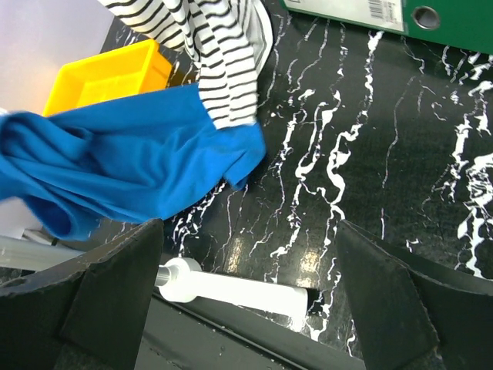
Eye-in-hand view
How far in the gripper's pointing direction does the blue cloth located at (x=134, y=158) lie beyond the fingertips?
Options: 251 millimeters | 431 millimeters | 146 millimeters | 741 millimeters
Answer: 251 millimeters
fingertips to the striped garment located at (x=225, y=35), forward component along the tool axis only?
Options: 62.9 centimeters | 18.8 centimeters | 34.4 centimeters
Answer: 34.4 centimeters
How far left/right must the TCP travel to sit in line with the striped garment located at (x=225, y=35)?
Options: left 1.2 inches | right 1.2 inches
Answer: left 1.2 inches
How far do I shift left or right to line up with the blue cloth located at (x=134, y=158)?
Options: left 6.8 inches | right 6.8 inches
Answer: left 6.8 inches
